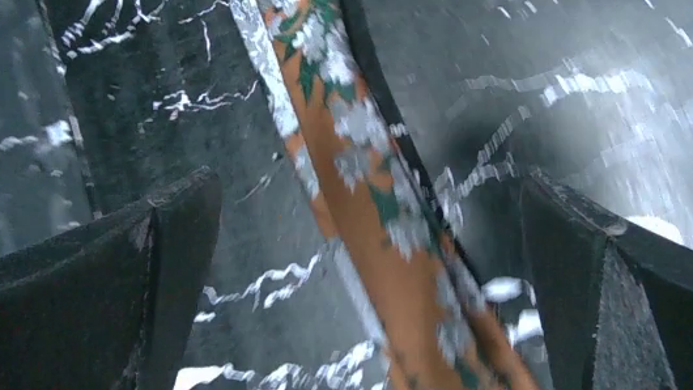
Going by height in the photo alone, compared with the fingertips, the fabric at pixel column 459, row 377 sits lower.
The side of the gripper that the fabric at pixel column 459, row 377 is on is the right.
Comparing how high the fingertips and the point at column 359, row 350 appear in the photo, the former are higher.
